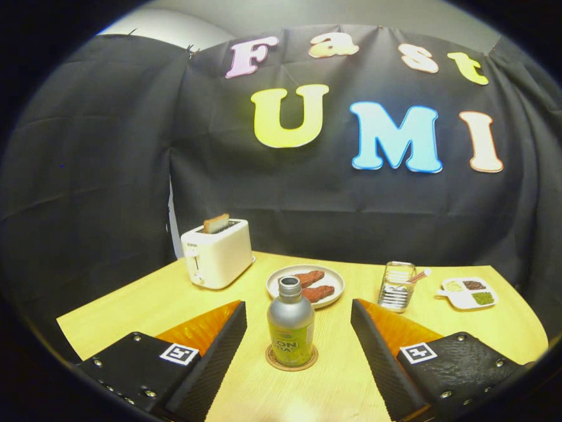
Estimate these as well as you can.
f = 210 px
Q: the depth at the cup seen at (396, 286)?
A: 14.4 inches.
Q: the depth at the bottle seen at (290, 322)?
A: 8.1 inches.
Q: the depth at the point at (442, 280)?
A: 16.8 inches.
